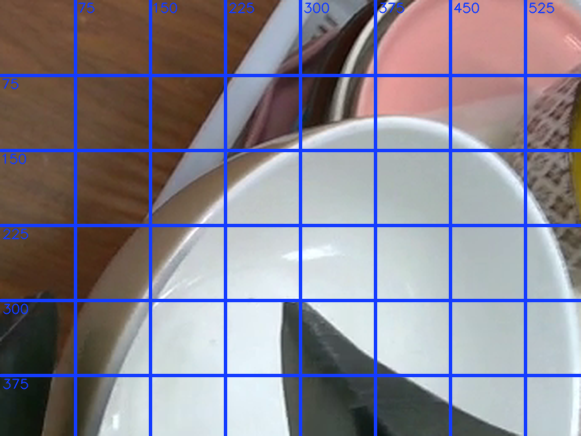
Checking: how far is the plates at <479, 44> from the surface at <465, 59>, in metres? 0.013
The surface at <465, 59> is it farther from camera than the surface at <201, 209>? yes
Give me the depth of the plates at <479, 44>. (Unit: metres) 0.326
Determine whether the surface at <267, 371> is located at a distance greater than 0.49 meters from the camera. no
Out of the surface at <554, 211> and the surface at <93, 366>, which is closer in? surface at <93, 366>
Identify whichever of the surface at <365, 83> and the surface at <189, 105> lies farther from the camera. surface at <189, 105>
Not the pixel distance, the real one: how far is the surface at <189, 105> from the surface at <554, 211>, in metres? 0.192
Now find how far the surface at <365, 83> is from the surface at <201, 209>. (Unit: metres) 0.161
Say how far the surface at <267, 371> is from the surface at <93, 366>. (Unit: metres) 0.121
